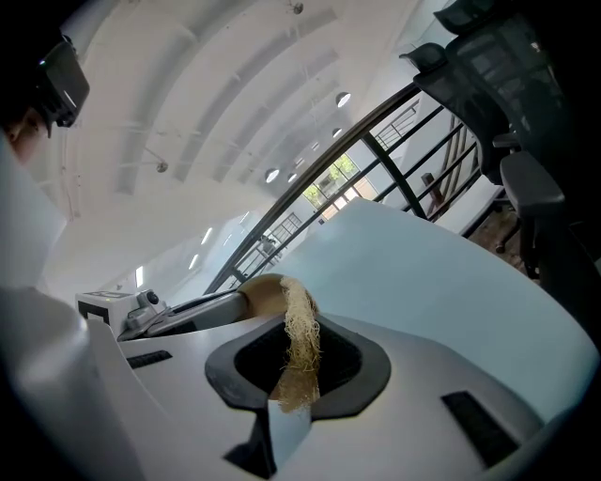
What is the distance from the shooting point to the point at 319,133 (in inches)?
197.36

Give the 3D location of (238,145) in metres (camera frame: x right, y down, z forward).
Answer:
(-1.805, -2.796, 3.441)

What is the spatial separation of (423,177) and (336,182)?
5.235m

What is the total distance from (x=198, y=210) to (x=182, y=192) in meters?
0.628

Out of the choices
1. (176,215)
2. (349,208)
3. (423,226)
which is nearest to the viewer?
(423,226)

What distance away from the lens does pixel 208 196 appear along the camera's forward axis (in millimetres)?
3506

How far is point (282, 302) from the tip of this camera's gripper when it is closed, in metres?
0.045

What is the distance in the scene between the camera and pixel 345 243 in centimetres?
33.9

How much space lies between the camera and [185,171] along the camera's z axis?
272.1cm

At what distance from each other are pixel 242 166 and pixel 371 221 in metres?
5.166

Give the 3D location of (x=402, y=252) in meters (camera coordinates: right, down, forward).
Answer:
(0.138, 0.014, 0.172)

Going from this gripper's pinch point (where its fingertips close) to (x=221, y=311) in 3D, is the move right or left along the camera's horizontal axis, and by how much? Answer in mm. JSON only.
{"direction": "left", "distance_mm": 69}

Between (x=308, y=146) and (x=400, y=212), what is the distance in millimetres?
6479

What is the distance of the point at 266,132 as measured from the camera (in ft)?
12.118

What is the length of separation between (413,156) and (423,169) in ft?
1.284

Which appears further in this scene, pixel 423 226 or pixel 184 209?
pixel 184 209

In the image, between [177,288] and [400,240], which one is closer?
[400,240]

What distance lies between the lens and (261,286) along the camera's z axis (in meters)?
0.153

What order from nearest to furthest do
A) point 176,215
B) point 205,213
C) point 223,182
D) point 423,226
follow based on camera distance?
point 423,226
point 176,215
point 205,213
point 223,182

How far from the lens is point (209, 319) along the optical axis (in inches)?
4.26

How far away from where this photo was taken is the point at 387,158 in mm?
644

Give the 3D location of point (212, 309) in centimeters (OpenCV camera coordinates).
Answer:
(-8.2, 6.2, 11.2)

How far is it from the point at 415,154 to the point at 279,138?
4386 mm

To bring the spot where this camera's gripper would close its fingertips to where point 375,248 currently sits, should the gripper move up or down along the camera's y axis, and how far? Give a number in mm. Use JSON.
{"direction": "up", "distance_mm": 42}

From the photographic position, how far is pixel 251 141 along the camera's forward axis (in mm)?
3571

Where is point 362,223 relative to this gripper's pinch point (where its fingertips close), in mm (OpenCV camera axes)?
(161, -102, 241)

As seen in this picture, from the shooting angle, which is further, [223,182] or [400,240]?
[223,182]
